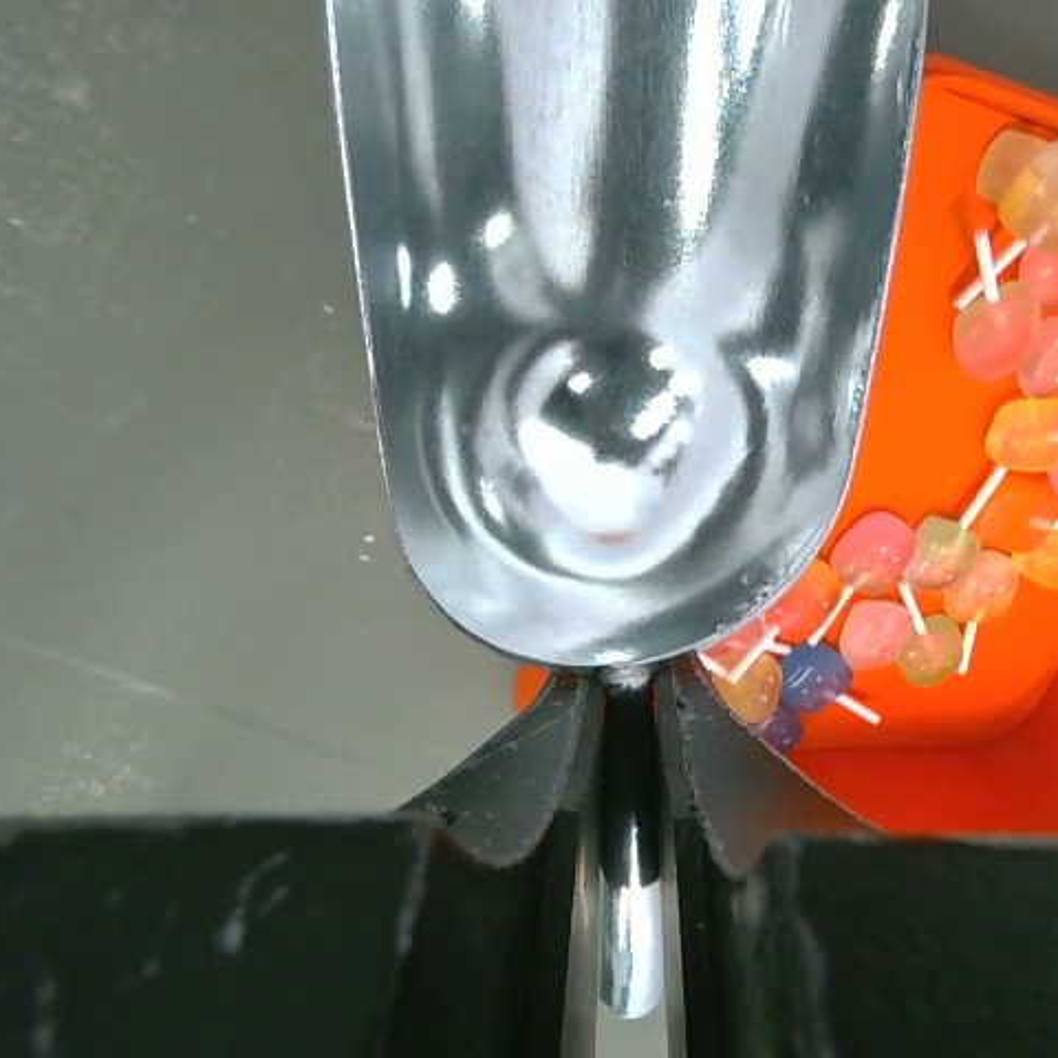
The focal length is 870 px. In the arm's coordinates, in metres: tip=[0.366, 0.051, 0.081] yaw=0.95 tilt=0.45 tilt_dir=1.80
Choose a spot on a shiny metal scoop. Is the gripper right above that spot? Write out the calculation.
Shiny metal scoop: pixel (627, 203)
Going straight down, the gripper lands at: (557, 486)
Error right in the image ≈ -0.003 m
Error up in the image ≈ 0.074 m
Image right, in the arm's axes = (cos(yaw), sin(yaw)) = (cos(0.95), sin(0.95)) = (0.582, 0.813)
Image up, in the arm's axes = (-sin(yaw), cos(yaw)) = (-0.813, 0.582)
Move = error right × image right + error up × image up = -0.003 × (0.582, 0.813) + 0.074 × (-0.813, 0.582) = (-0.062, 0.041) m
New position = tip + move = (0.366, 0.051) + (-0.062, 0.041) = (0.304, 0.092) m
Distance to move = √((-0.062)² + 0.041²) = 0.074 m
Lined up (within 0.02 m)? 0.074 ≥ 0.02, so no
